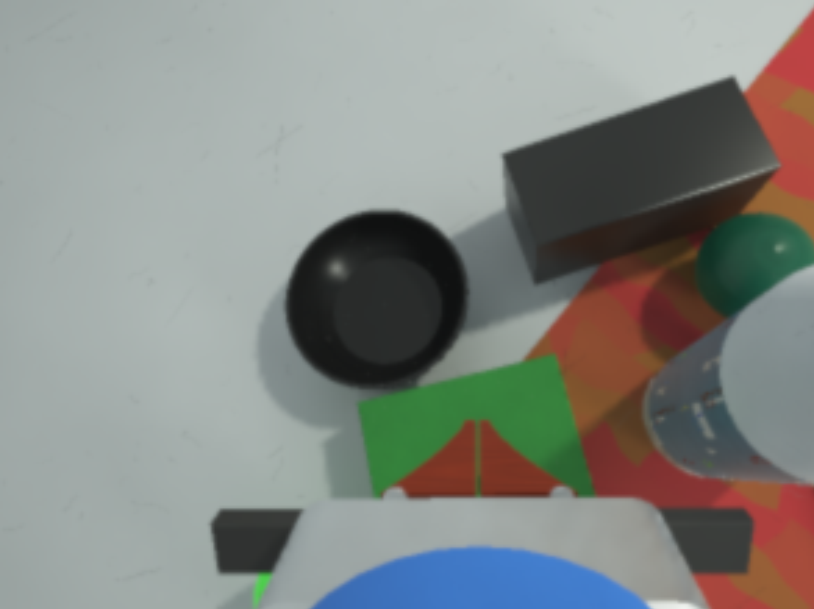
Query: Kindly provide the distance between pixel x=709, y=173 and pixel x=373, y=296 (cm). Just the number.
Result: 19
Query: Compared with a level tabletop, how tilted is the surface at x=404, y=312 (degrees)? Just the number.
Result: 0
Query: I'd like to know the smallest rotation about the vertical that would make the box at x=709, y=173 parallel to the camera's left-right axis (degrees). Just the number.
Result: 16
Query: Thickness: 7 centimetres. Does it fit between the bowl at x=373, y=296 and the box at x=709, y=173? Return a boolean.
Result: false
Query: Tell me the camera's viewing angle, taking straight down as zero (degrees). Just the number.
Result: 19
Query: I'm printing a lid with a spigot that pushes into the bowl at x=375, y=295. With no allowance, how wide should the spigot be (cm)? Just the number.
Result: 9
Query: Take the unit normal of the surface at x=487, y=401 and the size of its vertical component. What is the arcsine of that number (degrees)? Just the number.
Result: 90
